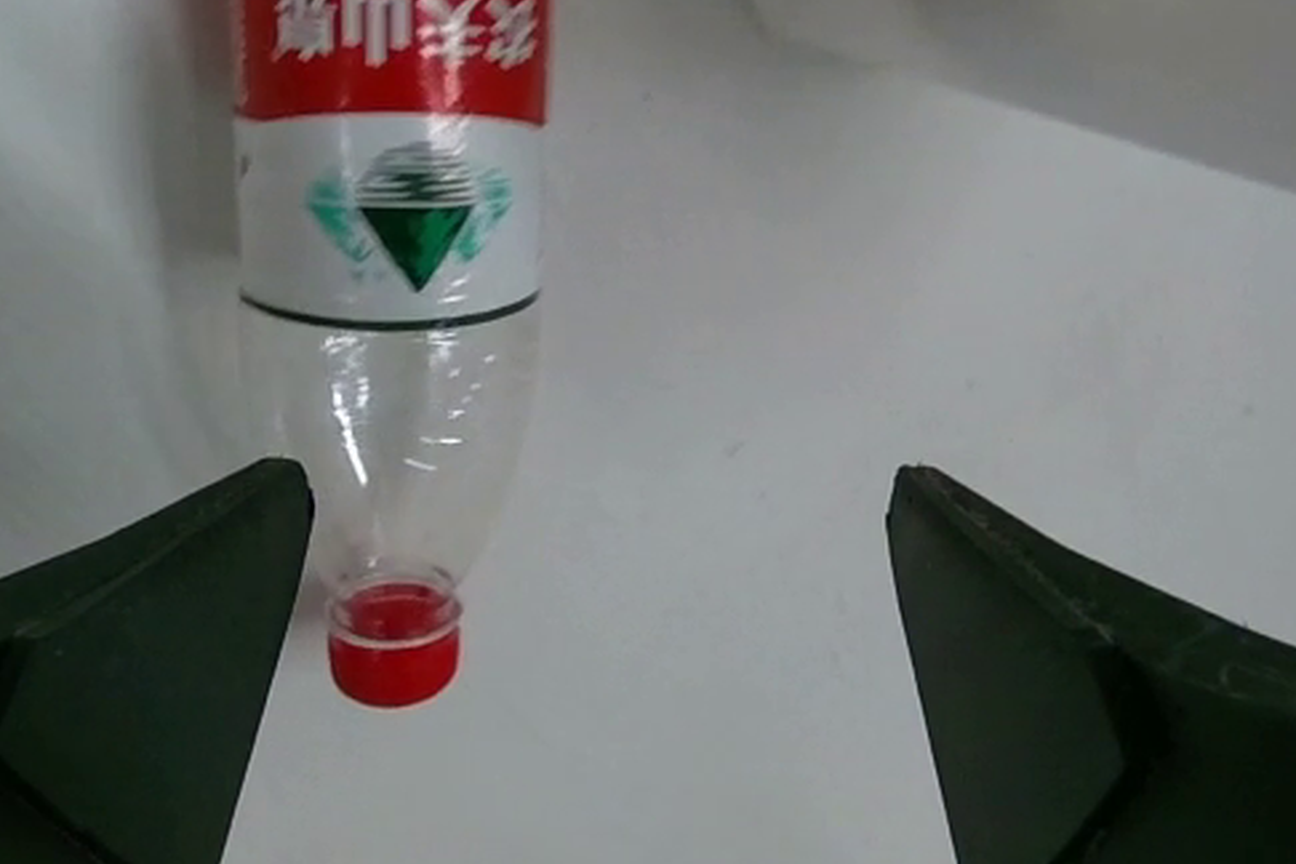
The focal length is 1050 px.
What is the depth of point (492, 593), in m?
0.314
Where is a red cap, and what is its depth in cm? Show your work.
Position in the image: (393, 630)
Edges: (329, 645), (460, 645)
Size in pixels = 460 - 329 = 131 px
Physical size ~ 3.2 cm
Depth = focal length * physical size / size in pixels = 1050 * 3.2 / 131 = 25.6 cm
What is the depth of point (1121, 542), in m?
0.531
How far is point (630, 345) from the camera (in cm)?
31.5
